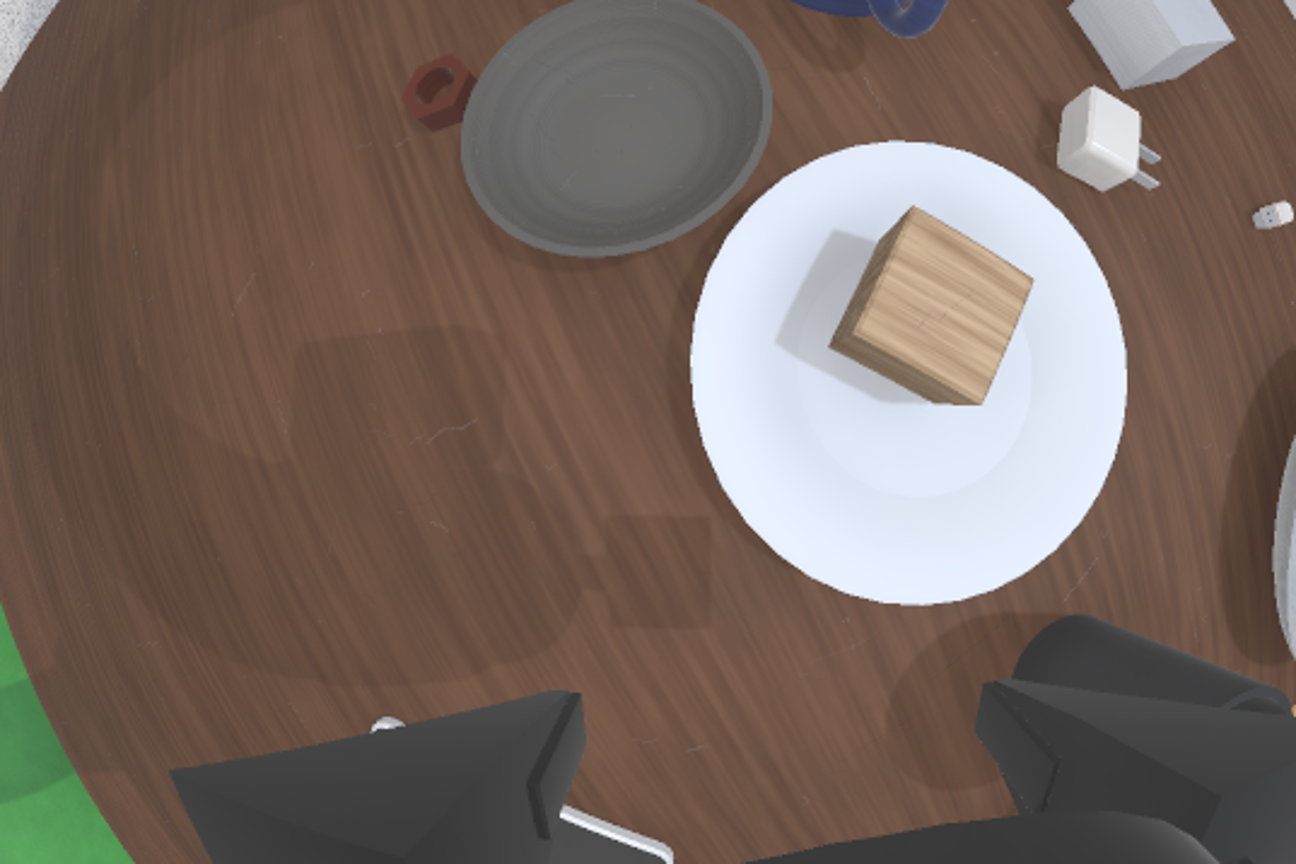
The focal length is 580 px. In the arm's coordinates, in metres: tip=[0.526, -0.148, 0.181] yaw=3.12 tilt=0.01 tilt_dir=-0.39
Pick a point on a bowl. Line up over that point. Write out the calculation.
Bowl: pixel (616, 124)
Where the gripper would land: (756, 547)
Error right in the picture ≈ -0.049 m
Error up in the picture ≈ 0.147 m
Picture right, in the arm's axes = (cos(yaw), sin(yaw)) = (cos(3.12), sin(3.12)) = (-1.000, 0.022)
Picture up, in the arm's axes = (-sin(yaw), cos(yaw)) = (-0.022, -1.000)
Move = error right × picture right + error up × picture up = -0.049 × (-1.000, 0.022) + 0.147 × (-0.022, -1.000) = (0.046, -0.148) m
Target = tip + move = (0.526, -0.148) + (0.046, -0.148) = (0.572, -0.296) m
Distance to move = √(0.046² + (-0.148)²) = 0.155 m
Lined up before the move (within 0.02 m)? 0.155 ≥ 0.02, so no
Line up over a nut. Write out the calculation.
Nut: pixel (433, 85)
Where the gripper would land: (756, 547)
Error right in the picture ≈ -0.125 m
Error up in the picture ≈ 0.176 m
Picture right, in the arm's axes = (cos(yaw), sin(yaw)) = (cos(3.12), sin(3.12)) = (-1.000, 0.022)
Picture up, in the arm's axes = (-sin(yaw), cos(yaw)) = (-0.022, -1.000)
Move = error right × picture right + error up × picture up = -0.125 × (-1.000, 0.022) + 0.176 × (-0.022, -1.000) = (0.121, -0.179) m
Target = tip + move = (0.526, -0.148) + (0.121, -0.179) = (0.647, -0.327) m
Distance to move = √(0.121² + (-0.179)²) = 0.216 m
Lined up before the move (within 0.02 m)? 0.216 ≥ 0.02, so no
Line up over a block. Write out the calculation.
Block: pixel (932, 312)
Where the gripper would land: (756, 547)
Error right in the picture ≈ 0.042 m
Error up in the picture ≈ 0.073 m
Picture right, in the arm's axes = (cos(yaw), sin(yaw)) = (cos(3.12), sin(3.12)) = (-1.000, 0.022)
Picture up, in the arm's axes = (-sin(yaw), cos(yaw)) = (-0.022, -1.000)
Move = error right × picture right + error up × picture up = 0.042 × (-1.000, 0.022) + 0.073 × (-0.022, -1.000) = (-0.044, -0.072) m
Target = tip + move = (0.526, -0.148) + (-0.044, -0.072) = (0.482, -0.220) m
Distance to move = √((-0.044)² + (-0.072)²) = 0.084 m
Lined up before the move (within 0.02 m)? 0.084 ≥ 0.02, so no
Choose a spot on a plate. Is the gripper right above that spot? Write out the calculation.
Plate: pixel (874, 442)
Where the gripper would land: (756, 547)
Error right in the picture ≈ 0.038 m
Error up in the picture ≈ 0.036 m
Picture right, in the arm's axes = (cos(yaw), sin(yaw)) = (cos(3.12), sin(3.12)) = (-1.000, 0.022)
Picture up, in the arm's axes = (-sin(yaw), cos(yaw)) = (-0.022, -1.000)
Move = error right × picture right + error up × picture up = 0.038 × (-1.000, 0.022) + 0.036 × (-0.022, -1.000) = (-0.039, -0.035) m
Target = tip + move = (0.526, -0.148) + (-0.039, -0.035) = (0.487, -0.183) m
Distance to move = √((-0.039)² + (-0.035)²) = 0.052 m
Lined up (within 0.02 m)? 0.052 ≥ 0.02, so no
